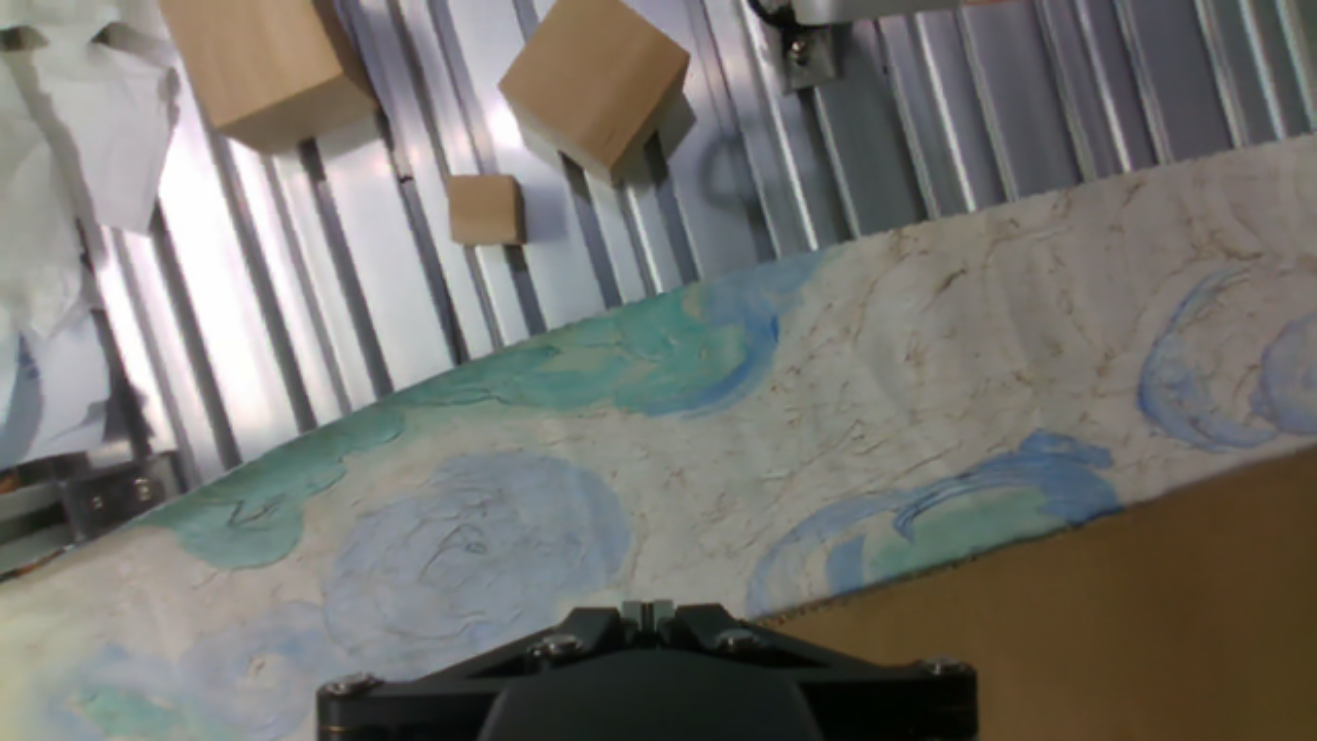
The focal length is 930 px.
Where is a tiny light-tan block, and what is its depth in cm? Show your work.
Pixel: (486, 208)
Edges: (451, 209), (523, 209)
Span in the image = 523 - 451 = 72 px
Actual span ≈ 3.2 cm
Depth = focal length × actual span / span in the image = 930 × 3.2 / 72 = 41.3 cm
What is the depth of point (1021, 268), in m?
0.458
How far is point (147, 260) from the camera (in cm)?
44.9
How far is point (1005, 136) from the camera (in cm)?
45.9
